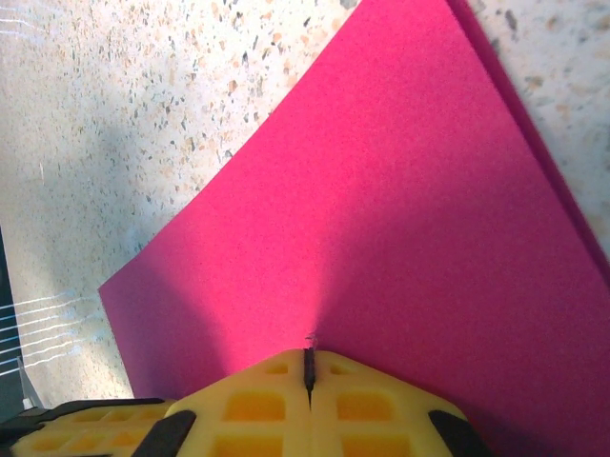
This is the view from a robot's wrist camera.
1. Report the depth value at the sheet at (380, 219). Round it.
~7 centimeters.
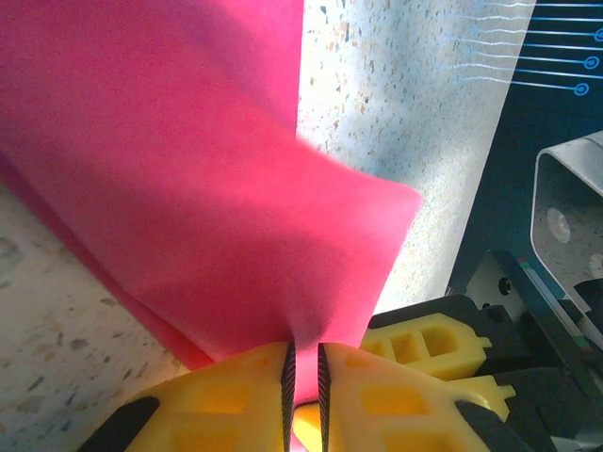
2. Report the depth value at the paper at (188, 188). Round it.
~7 centimeters.
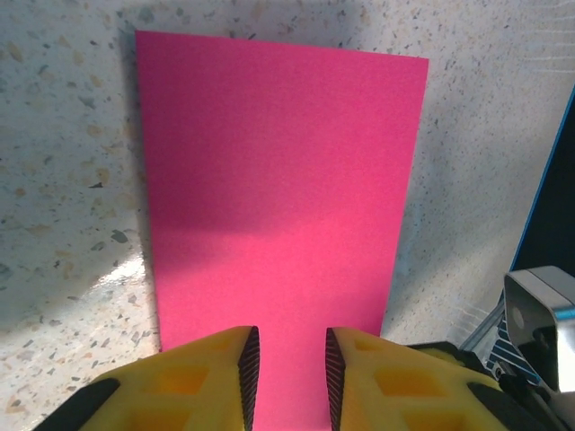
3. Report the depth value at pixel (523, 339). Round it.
~17 centimeters.
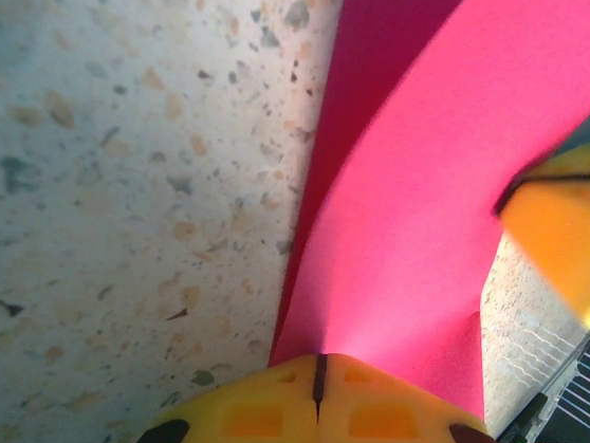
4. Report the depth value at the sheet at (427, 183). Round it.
~9 centimeters.
